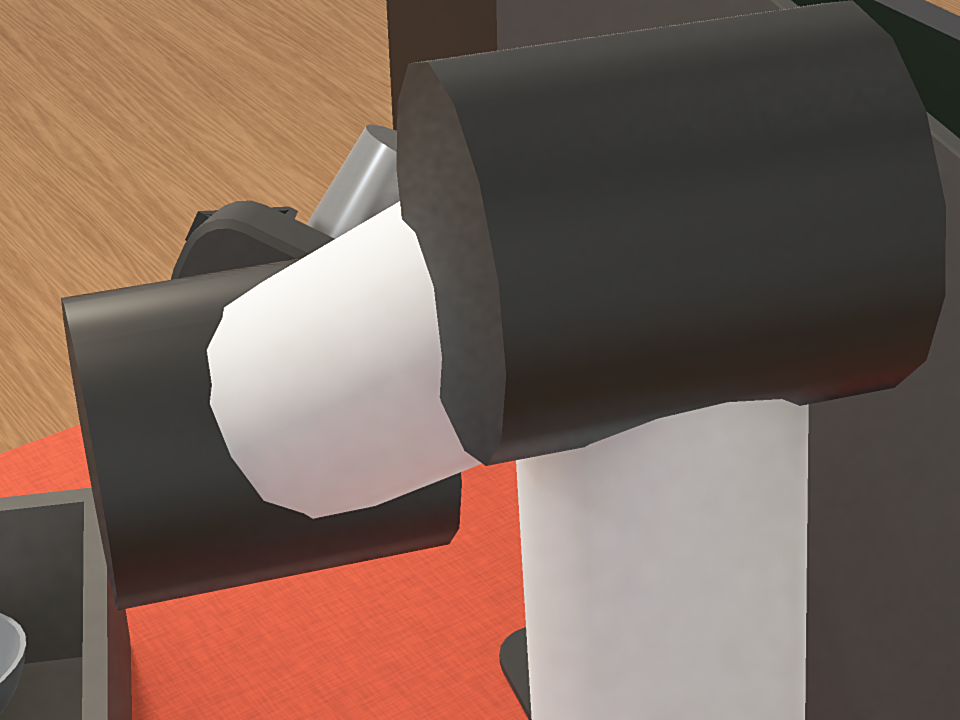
[request] Say which is more distant from the camera: the spot at x=17, y=480 or the spot at x=78, y=554.
[reply] the spot at x=17, y=480
[request] Distance from camera to the spot at x=7, y=664: does it exceed 200cm?
[reply] no
[request] How much distance separates the camera from the spot at x=65, y=697? Roughly is fine.
[reply] approximately 121cm
[request] So which is further, the spot at x=114, y=685 or the spot at x=291, y=466?
[reply] the spot at x=114, y=685
[request] Let me know the depth of the spot at x=126, y=702. Roughly is fine.
[reply] approximately 117cm
